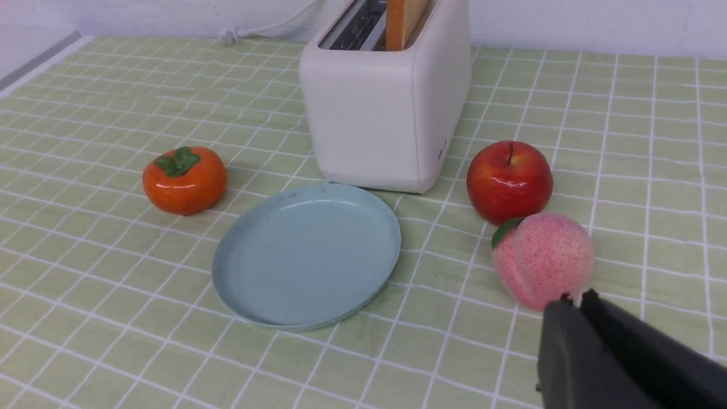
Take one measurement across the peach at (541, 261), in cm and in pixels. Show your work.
Real span ~ 7.7 cm
Edge pixels: (503, 282), (589, 237)
Span in the image = sqrt((589 - 503)**2 + (282 - 237)**2) = 97 px
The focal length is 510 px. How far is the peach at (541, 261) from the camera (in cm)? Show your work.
Depth = focal length * real span / span in the image = 510 * 7.7 / 97 = 40.5 cm
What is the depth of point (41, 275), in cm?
57.0
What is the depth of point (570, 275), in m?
0.405
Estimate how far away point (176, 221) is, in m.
0.601
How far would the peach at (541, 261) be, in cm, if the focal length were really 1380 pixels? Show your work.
Depth = focal length * real span / span in the image = 1380 * 7.7 / 97 = 109.5 cm
